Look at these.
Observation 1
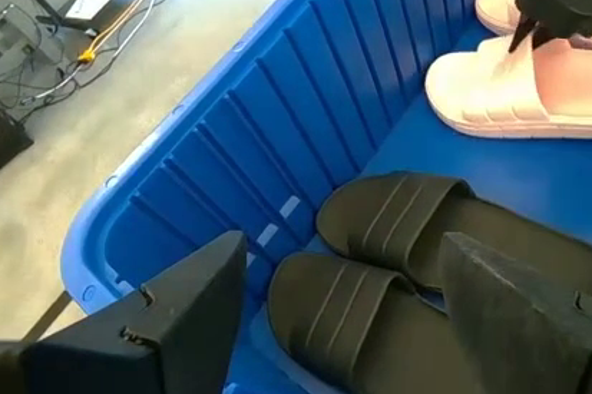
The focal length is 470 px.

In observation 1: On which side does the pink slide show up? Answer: Right
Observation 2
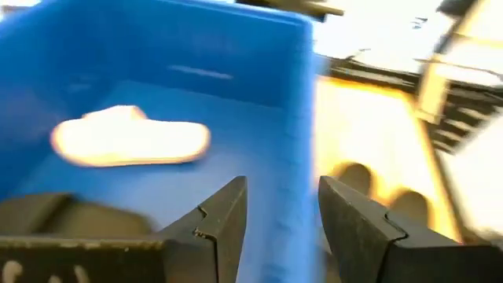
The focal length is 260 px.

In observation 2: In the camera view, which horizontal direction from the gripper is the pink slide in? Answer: Left
